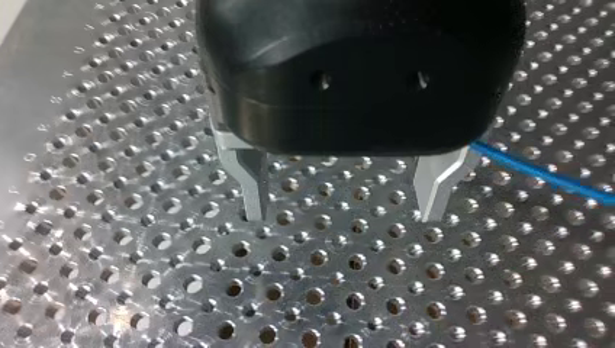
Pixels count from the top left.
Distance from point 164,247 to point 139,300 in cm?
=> 2.9 cm.
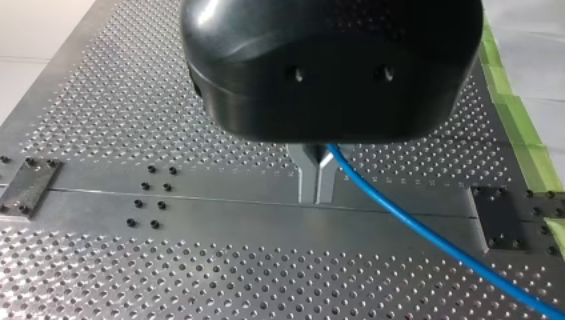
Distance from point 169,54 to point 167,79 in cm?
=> 7.7 cm.
